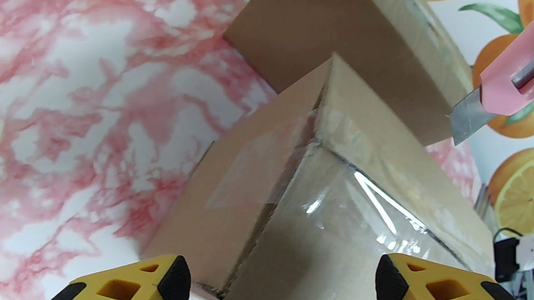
A puck slides from the dull metal blade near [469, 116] horizontally toward the left border of the image. Will it go over the image's central vertical line?
Options: no | yes
yes
Rotate the picture 90 degrees clockwise: which edge, bottom or top, is the dull metal blade now closer to?
Options: bottom | top
bottom
